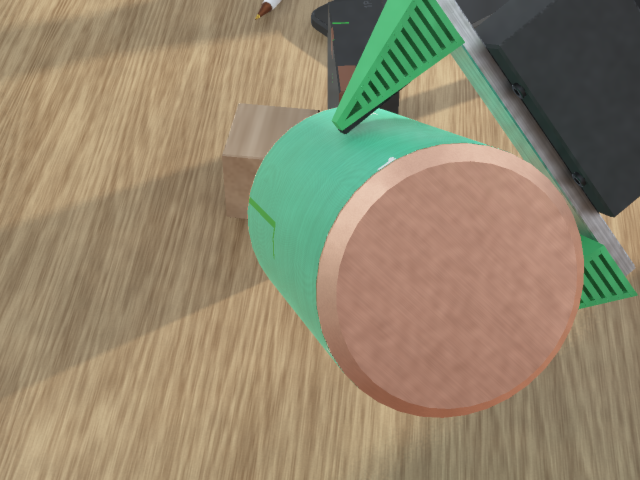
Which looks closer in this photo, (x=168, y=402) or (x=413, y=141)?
(x=413, y=141)

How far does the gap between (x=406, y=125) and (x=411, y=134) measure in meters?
0.019

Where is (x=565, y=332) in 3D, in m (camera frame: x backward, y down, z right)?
(-0.299, 0.025, 0.066)

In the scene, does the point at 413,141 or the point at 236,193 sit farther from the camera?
the point at 236,193

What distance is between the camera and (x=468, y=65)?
1.087ft

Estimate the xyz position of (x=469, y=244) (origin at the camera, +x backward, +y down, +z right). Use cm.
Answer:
(-28.6, 0.1, 3.8)

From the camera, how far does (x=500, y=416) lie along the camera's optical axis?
46.2cm

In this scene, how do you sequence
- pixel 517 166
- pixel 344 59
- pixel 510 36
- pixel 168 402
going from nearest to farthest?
pixel 517 166 → pixel 510 36 → pixel 168 402 → pixel 344 59

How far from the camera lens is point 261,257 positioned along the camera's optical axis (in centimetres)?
36.5

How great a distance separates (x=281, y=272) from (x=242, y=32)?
361mm

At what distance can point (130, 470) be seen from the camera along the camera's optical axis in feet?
1.455

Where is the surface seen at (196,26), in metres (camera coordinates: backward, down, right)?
(-0.667, -0.128, -0.074)

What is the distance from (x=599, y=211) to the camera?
0.344m

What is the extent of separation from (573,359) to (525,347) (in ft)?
0.648

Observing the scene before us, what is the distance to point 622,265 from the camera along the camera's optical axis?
35.1 centimetres

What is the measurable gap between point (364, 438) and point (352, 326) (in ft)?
0.596

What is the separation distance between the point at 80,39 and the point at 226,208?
7.13 inches

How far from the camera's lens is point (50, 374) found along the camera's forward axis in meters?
0.478

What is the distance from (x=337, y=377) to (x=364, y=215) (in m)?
0.210

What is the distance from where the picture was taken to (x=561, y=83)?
0.324 m

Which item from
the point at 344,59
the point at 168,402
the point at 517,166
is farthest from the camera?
the point at 344,59

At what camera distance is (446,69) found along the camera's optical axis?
0.636m

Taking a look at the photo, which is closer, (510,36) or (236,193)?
(510,36)
